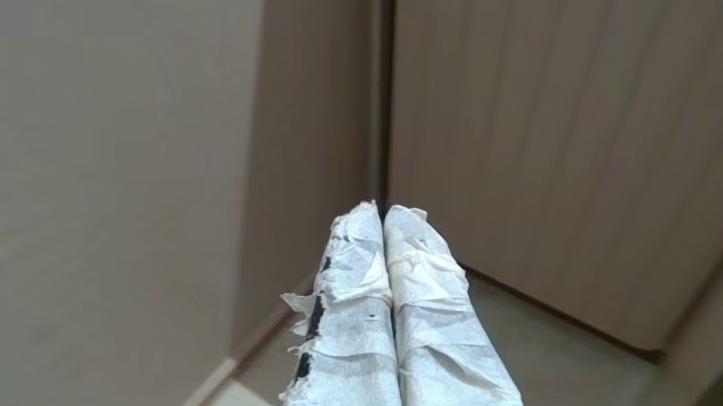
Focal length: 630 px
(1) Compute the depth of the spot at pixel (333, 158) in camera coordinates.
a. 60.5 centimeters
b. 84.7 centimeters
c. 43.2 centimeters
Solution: b. 84.7 centimeters
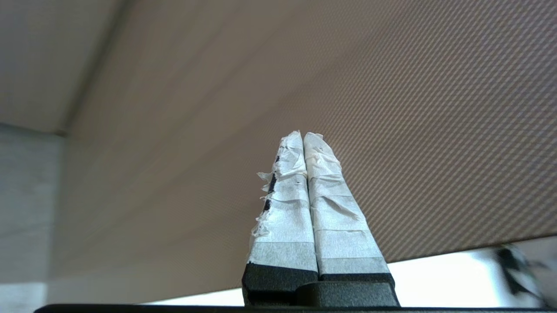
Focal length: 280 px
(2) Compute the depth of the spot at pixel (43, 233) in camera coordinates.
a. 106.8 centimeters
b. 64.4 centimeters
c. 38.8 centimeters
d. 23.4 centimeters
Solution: b. 64.4 centimeters
